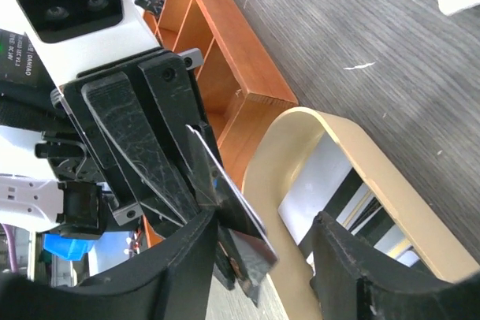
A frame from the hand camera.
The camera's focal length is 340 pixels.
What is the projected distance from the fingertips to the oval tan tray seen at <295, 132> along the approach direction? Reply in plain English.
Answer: The gripper's remaining advance to be level with the oval tan tray seen at <295, 132> is 92 mm.
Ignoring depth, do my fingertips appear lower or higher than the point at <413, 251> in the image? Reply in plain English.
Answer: The fingertips are higher in the image.
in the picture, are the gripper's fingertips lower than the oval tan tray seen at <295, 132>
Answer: Yes.
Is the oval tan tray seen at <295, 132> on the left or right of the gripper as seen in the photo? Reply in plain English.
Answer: Measured against the claw, the oval tan tray seen at <295, 132> lies right.
